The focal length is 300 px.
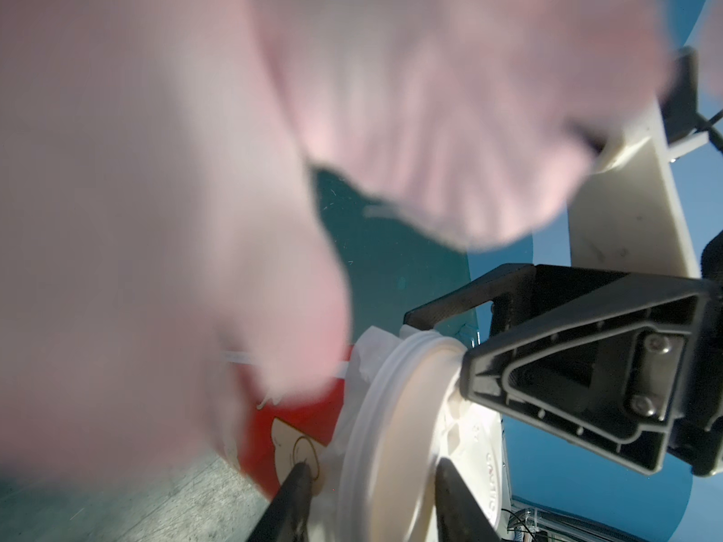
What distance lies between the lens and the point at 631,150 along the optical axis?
4.26 inches

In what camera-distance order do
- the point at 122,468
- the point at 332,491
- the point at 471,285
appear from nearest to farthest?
the point at 332,491 → the point at 471,285 → the point at 122,468

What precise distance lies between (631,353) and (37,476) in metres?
0.26

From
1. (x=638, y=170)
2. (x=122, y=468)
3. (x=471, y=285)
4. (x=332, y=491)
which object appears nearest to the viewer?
(x=332, y=491)

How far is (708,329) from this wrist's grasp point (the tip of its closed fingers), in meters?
0.12

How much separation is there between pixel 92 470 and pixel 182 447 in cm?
4.5

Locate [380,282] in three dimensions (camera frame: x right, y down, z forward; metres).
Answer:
(0.023, 0.014, 0.347)

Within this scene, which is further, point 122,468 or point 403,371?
point 122,468

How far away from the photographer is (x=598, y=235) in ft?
0.43

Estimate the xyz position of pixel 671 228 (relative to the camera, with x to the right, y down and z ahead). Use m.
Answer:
(0.116, -0.015, 0.109)

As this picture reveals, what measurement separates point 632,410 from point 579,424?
0.02 meters

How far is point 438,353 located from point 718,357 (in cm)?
8.9

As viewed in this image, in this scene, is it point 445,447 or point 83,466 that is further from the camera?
point 83,466

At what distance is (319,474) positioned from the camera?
91 millimetres

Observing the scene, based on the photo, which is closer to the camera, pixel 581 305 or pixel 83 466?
pixel 581 305

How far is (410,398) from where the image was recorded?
0.09 m

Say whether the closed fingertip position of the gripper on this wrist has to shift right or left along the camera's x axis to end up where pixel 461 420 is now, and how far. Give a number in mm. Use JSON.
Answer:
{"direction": "right", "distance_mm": 31}

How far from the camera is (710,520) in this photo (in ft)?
1.68

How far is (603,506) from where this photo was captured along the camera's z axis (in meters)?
0.61

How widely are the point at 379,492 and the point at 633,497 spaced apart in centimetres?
83.0

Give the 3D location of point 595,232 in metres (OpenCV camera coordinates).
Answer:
(0.105, -0.016, 0.132)

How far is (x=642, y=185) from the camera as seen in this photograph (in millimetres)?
111

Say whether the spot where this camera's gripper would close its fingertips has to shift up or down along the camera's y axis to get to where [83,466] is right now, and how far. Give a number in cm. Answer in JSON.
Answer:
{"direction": "down", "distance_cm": 4.2}

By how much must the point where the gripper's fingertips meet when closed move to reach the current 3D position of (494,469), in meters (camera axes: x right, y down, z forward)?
(0.048, 0.019, 0.021)

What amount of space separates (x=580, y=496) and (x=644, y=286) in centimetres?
80.4

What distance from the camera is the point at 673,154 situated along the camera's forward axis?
0.11 meters

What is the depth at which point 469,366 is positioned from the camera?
0.10 metres
